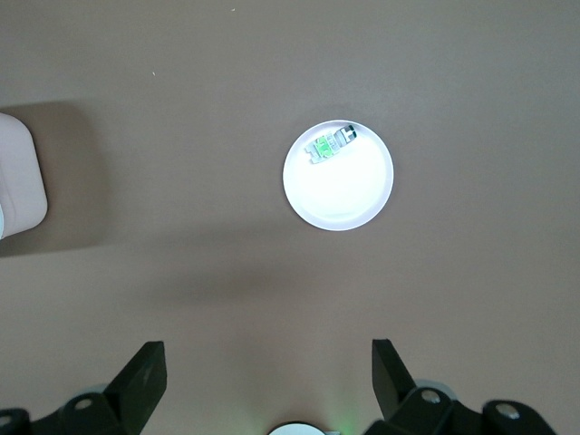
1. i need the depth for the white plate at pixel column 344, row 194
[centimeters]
Approximately 60.5 centimeters.
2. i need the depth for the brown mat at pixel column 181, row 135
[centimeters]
Approximately 59.9 centimeters.
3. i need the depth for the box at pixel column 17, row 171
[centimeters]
Approximately 54.4 centimeters.
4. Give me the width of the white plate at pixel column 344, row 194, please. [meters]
Maybe 0.186 meters.
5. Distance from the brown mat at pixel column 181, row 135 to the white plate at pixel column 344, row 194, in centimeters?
Around 29.7 centimeters, point to point.
